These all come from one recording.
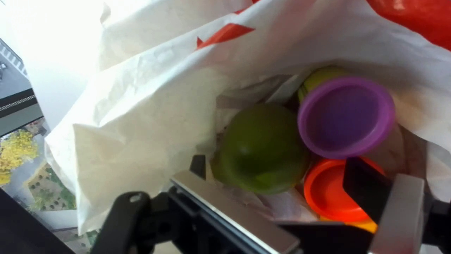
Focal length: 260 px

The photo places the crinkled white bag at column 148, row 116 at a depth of thirteen centimetres.
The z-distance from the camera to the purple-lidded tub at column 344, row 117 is fourteen centimetres.
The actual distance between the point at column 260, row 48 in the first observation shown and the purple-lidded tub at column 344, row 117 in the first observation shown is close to six centimetres.
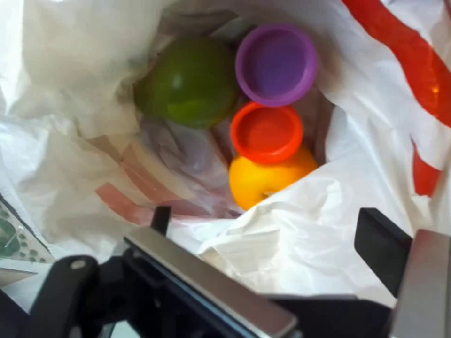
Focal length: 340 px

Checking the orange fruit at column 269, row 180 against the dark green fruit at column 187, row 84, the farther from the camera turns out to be the orange fruit.
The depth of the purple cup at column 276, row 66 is twenty-two centimetres.
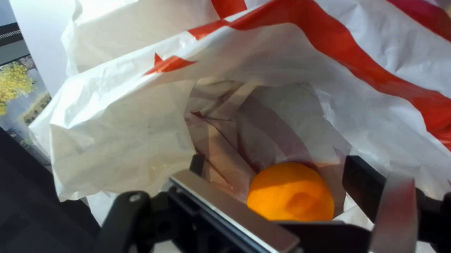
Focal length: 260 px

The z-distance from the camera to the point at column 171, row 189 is eleven centimetres.
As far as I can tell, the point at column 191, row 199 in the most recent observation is ten centimetres from the camera.
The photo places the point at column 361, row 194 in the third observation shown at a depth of fourteen centimetres.
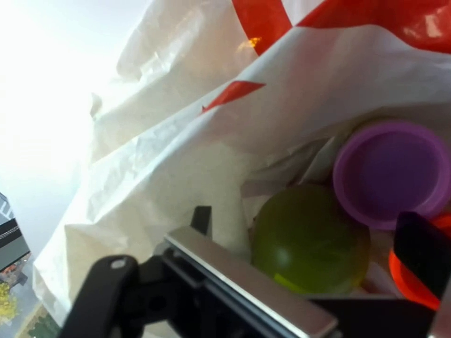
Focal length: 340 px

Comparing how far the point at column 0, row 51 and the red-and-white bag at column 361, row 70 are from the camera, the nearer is the red-and-white bag at column 361, row 70.
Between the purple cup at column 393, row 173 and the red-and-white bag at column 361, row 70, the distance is five centimetres.
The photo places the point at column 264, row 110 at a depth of fourteen centimetres.
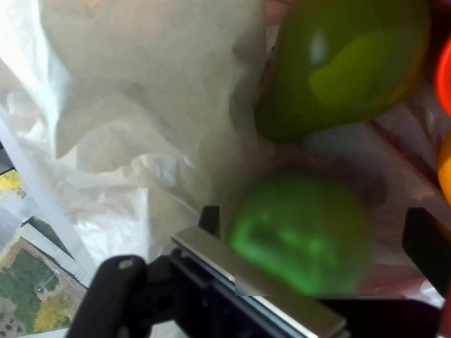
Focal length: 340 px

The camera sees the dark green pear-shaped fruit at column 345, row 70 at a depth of thirteen centimetres.
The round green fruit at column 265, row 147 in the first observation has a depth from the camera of sixteen centimetres.
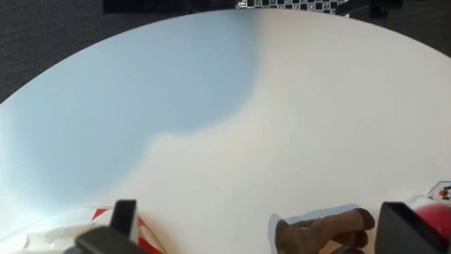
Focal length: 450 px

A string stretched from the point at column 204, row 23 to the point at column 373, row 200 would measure thirty-one centimetres.
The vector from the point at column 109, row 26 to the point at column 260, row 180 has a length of eighty-three centimetres.
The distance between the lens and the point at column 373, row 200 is fifty-nine centimetres.
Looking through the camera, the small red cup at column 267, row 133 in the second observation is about twenty-five centimetres away.
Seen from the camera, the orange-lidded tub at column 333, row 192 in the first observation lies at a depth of seventeen centimetres.
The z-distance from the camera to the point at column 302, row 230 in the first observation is nine centimetres.
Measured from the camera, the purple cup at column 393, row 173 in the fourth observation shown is fifteen centimetres away.
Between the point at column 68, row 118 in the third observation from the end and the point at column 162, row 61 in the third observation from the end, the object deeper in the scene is the point at column 68, row 118 in the third observation from the end.
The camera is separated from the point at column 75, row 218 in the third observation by eighty-three centimetres.
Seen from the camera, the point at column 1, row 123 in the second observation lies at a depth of twenty-five centimetres.
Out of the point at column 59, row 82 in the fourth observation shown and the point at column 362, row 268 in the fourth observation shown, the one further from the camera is the point at column 59, row 82 in the fourth observation shown.
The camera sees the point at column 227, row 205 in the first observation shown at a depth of nine centimetres.
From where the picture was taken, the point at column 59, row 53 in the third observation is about twenty-seven centimetres away.
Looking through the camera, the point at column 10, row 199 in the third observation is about seventy-four centimetres away.
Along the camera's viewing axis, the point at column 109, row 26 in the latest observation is one hundred twenty-three centimetres out.
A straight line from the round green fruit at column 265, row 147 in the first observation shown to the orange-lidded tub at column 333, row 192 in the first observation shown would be six centimetres long.
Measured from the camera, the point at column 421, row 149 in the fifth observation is eighteen centimetres away.
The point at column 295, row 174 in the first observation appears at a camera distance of sixteen centimetres.
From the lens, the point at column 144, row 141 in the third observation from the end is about fifteen centimetres away.
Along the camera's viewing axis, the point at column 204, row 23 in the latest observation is fifty-four centimetres out.
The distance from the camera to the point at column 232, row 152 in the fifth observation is sixteen centimetres.
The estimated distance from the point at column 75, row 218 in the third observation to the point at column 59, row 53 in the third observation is seventy-four centimetres.
